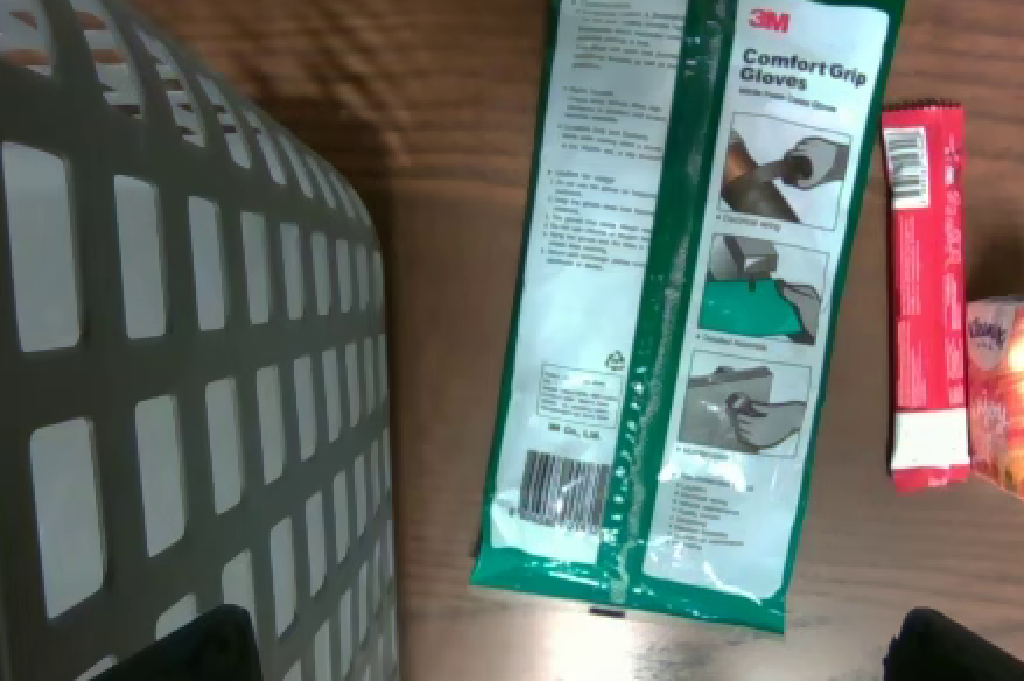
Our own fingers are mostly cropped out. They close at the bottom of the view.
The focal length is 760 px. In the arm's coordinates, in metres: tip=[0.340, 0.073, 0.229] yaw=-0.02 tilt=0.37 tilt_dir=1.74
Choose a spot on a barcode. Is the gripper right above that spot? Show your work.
Barcode: pixel (563, 493)
Going straight down, the gripper lands at: (600, 415)
Offset right in the image ≈ -0.014 m
Offset up in the image ≈ -0.034 m
Image right, in the arm's axes = (cos(yaw), sin(yaw)) = (cos(-0.02), sin(-0.02)) = (1.000, -0.020)
Image up, in the arm's axes = (-sin(yaw), cos(yaw)) = (0.020, 1.000)
Move = offset right × image right + offset up × image up = -0.014 × (1.000, -0.020) + (-0.034) × (0.020, 1.000) = (-0.015, -0.034) m
Target = tip + move = (0.340, 0.073) + (-0.015, -0.034) = (0.325, 0.039) m
Length of the move = √((-0.015)² + (-0.034)²) = 0.037 m
Lined up (within 0.02 m)? 0.037 ≥ 0.02, so no
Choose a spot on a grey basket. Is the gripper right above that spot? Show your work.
Grey basket: pixel (152, 302)
Going straight down, the gripper lands at: (600, 415)
Offset right in the image ≈ -0.073 m
Offset up in the image ≈ 0.043 m
Image right, in the arm's axes = (cos(yaw), sin(yaw)) = (cos(-0.02), sin(-0.02)) = (1.000, -0.020)
Image up, in the arm's axes = (-sin(yaw), cos(yaw)) = (0.020, 1.000)
Move = offset right × image right + offset up × image up = -0.073 × (1.000, -0.020) + 0.043 × (0.020, 1.000) = (-0.072, 0.044) m
Target = tip + move = (0.340, 0.073) + (-0.072, 0.044) = (0.268, 0.117) m
Length of the move = √((-0.072)² + 0.044²) = 0.084 m
Lined up (within 0.02 m)? 0.084 ≥ 0.02, so no
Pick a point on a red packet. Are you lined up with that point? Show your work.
Red packet: pixel (920, 127)
Going straight down, the gripper lands at: (600, 415)
Offset right in the image ≈ 0.127 m
Offset up in the image ≈ 0.119 m
Image right, in the arm's axes = (cos(yaw), sin(yaw)) = (cos(-0.02), sin(-0.02)) = (1.000, -0.020)
Image up, in the arm's axes = (-sin(yaw), cos(yaw)) = (0.020, 1.000)
Move = offset right × image right + offset up × image up = 0.127 × (1.000, -0.020) + 0.119 × (0.020, 1.000) = (0.129, 0.116) m
Target = tip + move = (0.340, 0.073) + (0.129, 0.116) = (0.469, 0.189) m
Length of the move = √(0.129² + 0.116²) = 0.173 m
Lined up (within 0.02 m)? 0.173 ≥ 0.02, so no
